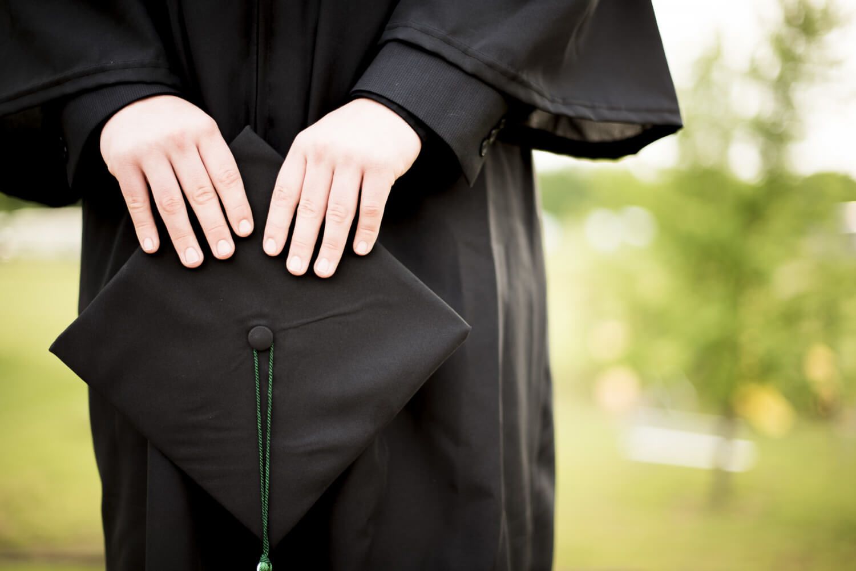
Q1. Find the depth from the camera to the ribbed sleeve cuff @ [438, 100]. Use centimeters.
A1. That's 63.8 centimeters.

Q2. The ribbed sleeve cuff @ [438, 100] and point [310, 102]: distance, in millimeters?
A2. ~121 millimeters

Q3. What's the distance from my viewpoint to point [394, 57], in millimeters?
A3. Depth: 642 millimeters.

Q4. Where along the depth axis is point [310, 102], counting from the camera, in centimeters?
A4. Roughly 68.4 centimeters from the viewpoint.

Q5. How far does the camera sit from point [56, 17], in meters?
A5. Somewhere near 0.665 meters.

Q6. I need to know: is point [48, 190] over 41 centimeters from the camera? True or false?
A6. true

